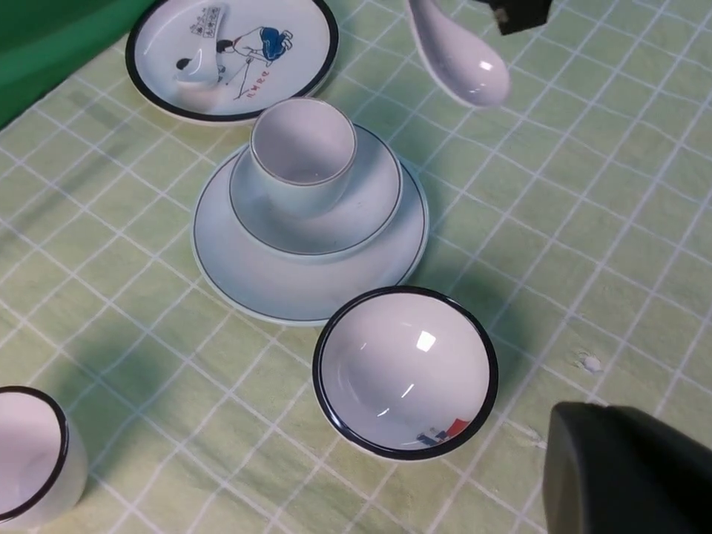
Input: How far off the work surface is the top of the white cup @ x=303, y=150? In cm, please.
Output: 9.0 cm
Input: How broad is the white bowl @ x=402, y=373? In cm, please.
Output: 11.0 cm
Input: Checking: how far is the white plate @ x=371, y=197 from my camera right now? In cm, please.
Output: 51.8 cm
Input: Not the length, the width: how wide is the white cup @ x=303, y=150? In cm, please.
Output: 6.8 cm
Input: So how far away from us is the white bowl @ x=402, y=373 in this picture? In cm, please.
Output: 43.9 cm
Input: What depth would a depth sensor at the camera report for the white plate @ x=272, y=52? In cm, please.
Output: 61.0 cm
